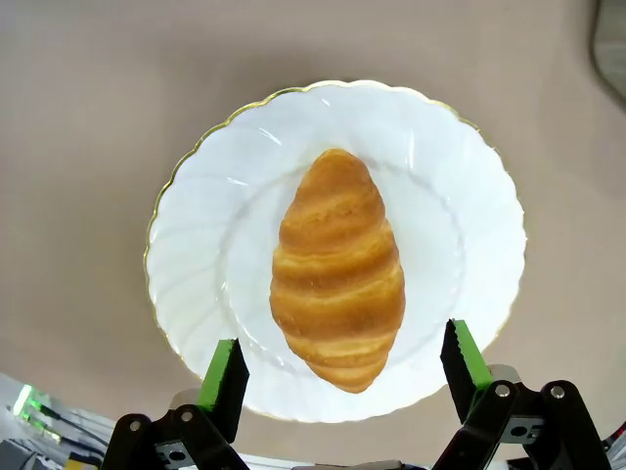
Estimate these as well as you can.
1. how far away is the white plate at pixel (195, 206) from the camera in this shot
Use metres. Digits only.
0.17
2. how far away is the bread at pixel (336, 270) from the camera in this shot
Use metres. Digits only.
0.16
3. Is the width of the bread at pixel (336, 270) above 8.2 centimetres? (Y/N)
N.
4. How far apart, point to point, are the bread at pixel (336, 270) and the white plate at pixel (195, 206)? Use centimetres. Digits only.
8
